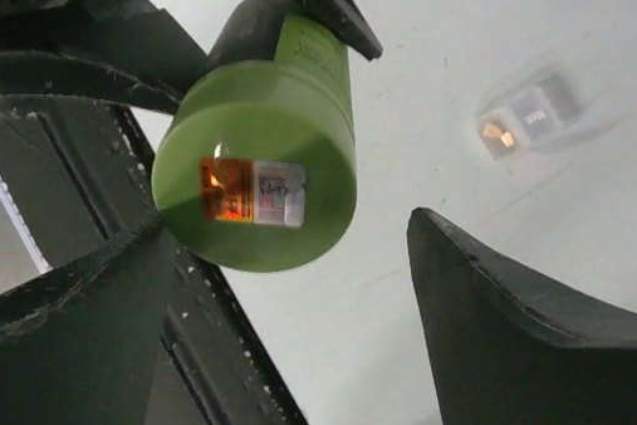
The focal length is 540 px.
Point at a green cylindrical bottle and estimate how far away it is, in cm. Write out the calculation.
Position in the image: (254, 169)
Edge pixels: (188, 93), (356, 189)
Size in the image = sqrt((356 - 188)**2 + (189 - 93)**2) = 193 px
Real size ~ 4.6 cm
Depth = focal length * real size / size in the image = 540 * 4.6 / 193 = 12.9 cm
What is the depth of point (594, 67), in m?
0.410
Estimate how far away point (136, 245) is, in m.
0.110
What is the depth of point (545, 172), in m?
0.415
